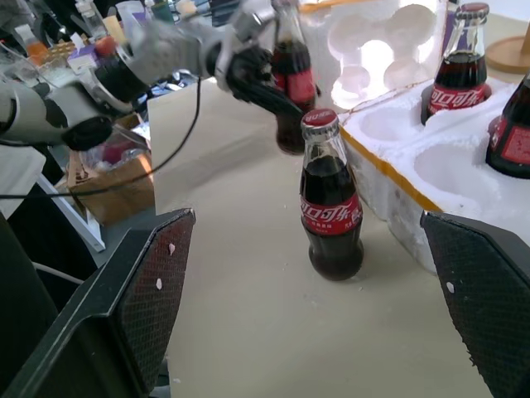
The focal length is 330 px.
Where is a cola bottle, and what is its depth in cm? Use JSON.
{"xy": [332, 211], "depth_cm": 27.0}
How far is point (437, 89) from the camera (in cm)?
33.2
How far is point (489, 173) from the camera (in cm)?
27.2
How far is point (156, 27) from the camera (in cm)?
39.5
